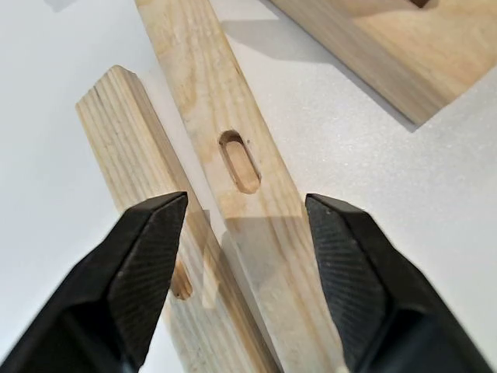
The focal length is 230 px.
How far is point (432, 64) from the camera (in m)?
0.084
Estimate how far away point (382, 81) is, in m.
0.103
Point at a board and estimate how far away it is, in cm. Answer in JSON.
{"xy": [258, 198], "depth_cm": 10.7}
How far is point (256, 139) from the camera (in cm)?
10.8
